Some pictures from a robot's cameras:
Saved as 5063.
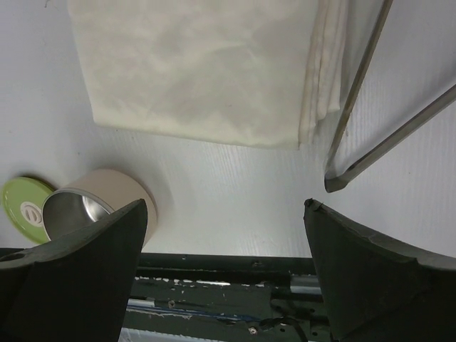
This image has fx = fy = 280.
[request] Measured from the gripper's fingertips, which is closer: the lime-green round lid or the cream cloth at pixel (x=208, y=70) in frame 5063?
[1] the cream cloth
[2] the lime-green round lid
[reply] 1
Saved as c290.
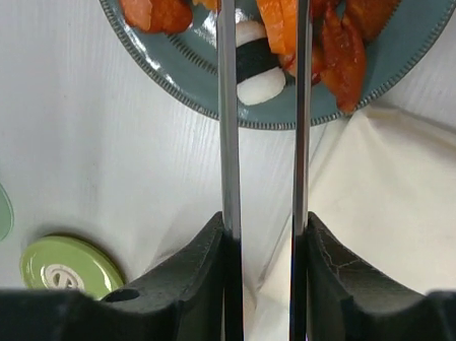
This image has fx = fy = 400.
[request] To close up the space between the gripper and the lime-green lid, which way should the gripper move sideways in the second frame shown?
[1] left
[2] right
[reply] 1
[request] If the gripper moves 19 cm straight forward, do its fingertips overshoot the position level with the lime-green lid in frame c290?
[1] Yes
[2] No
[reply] 1
